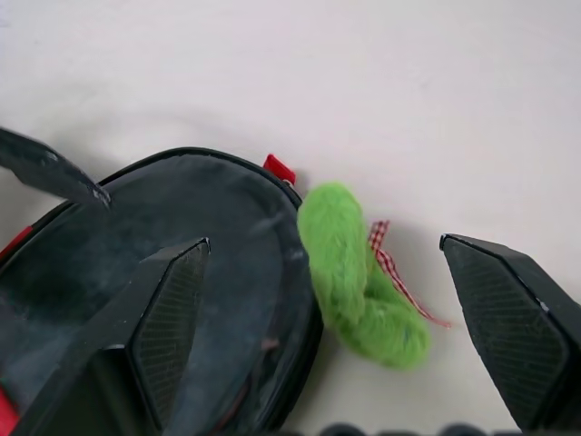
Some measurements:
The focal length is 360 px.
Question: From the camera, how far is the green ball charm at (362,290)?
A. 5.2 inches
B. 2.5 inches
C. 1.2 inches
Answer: A

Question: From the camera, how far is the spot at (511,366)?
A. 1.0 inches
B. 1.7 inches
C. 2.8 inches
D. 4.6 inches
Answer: C

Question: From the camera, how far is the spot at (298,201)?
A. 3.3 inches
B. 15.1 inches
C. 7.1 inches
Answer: C

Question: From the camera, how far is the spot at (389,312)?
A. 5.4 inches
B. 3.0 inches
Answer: A

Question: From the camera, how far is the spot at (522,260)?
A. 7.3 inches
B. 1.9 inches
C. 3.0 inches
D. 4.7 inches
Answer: C

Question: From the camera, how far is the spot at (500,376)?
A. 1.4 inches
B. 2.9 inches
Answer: B

